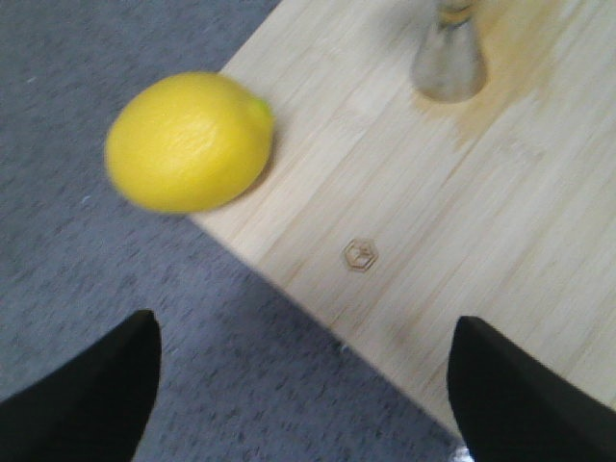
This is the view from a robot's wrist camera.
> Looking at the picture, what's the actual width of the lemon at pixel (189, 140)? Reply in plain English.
The lemon at pixel (189, 140) is approximately 7.8 cm in width.
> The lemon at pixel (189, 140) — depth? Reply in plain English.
Judging by eye, the lemon at pixel (189, 140) is 20.9 cm from the camera.
